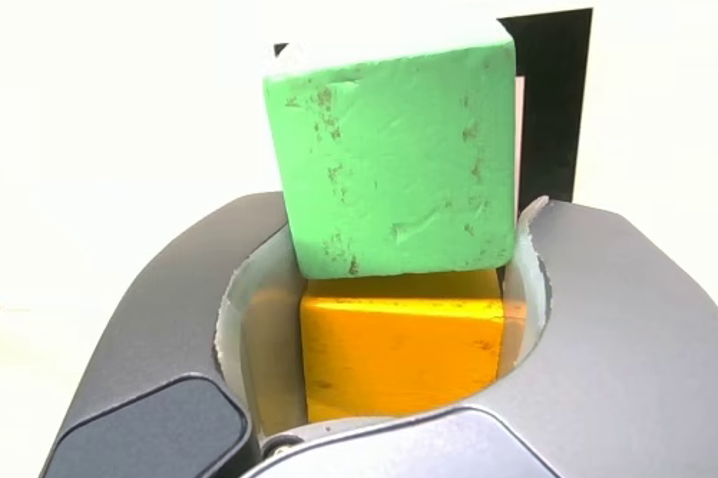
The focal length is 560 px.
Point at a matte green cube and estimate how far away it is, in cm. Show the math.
Position in the image: (396, 140)
Edges: (279, 169), (514, 141)
Size in pixels = √((514 - 279)² + (169 - 141)²) = 237 px
Physical size ≈ 3.7 cm
Depth = focal length × physical size / size in pixels = 560 × 3.7 / 237 = 8.7 cm
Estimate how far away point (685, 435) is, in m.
0.057
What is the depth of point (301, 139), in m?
0.090
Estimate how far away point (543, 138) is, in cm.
18.5
